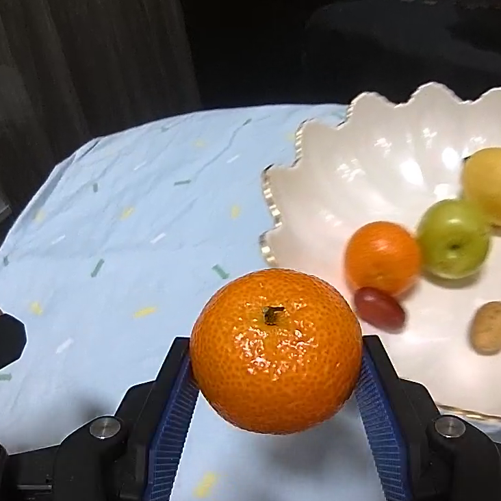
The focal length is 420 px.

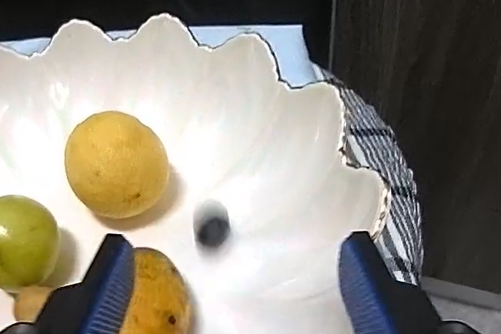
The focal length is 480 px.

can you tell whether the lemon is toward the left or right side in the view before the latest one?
right
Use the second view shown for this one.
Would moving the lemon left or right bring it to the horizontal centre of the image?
right
